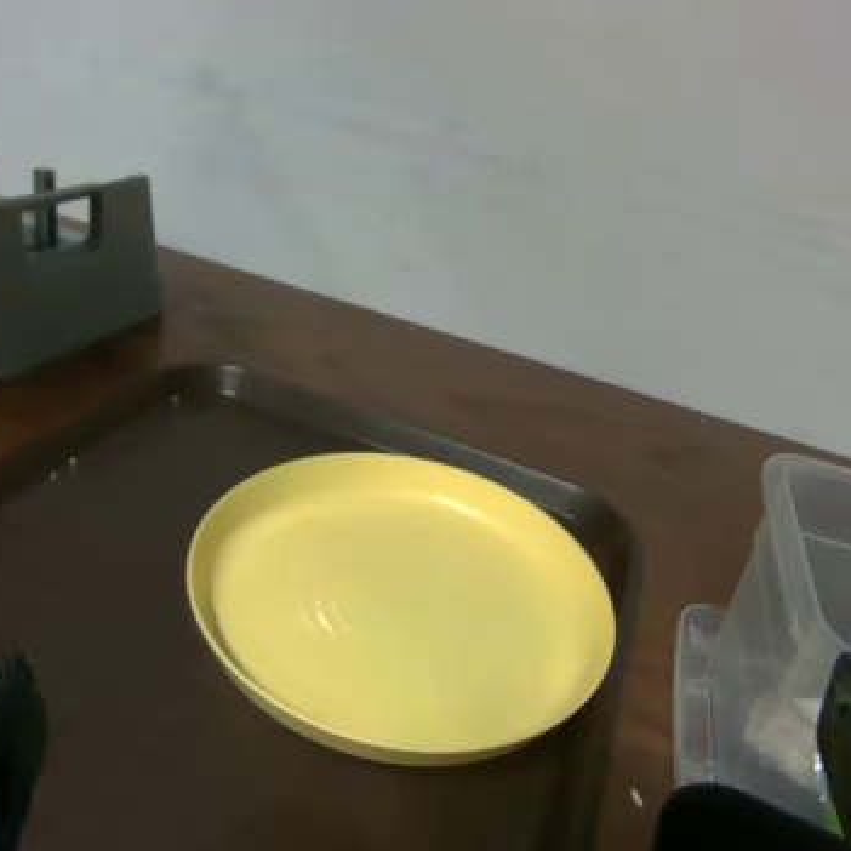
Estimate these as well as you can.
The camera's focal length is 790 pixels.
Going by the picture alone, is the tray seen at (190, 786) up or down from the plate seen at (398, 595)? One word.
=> down
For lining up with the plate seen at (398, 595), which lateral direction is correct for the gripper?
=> left
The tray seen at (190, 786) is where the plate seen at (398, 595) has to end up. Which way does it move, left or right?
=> left
